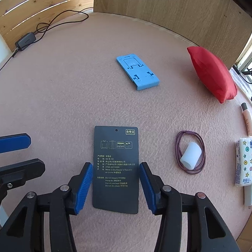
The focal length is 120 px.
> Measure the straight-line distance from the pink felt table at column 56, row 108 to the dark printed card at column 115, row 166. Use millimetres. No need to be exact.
109 mm
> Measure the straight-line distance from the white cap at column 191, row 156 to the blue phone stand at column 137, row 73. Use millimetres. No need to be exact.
130 mm
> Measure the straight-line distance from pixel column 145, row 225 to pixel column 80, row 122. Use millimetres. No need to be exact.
143 mm
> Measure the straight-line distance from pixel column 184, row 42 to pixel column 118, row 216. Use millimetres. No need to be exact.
382 mm
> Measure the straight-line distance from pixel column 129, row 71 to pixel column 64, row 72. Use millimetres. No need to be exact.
108 mm
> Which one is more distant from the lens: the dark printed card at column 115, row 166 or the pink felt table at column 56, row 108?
The pink felt table
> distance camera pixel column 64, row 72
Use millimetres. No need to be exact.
167 mm
